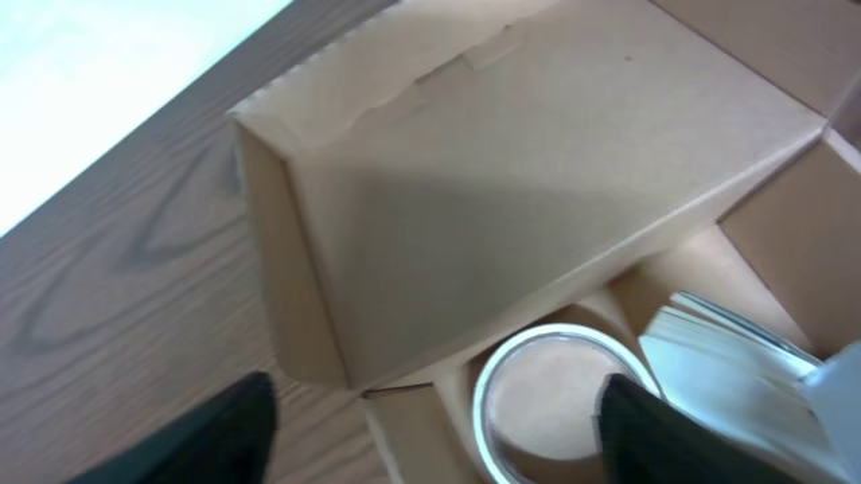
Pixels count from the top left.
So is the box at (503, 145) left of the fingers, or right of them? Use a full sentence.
To center on the box at (503, 145), the arm must translate right.

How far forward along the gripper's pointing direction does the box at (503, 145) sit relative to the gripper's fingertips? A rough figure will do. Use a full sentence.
The along-axis distance from the fingertips to the box at (503, 145) works out to 5 inches.

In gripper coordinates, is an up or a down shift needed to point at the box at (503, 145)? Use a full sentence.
To aim directly at the box at (503, 145), the end effector must shift, in its own frame, up.

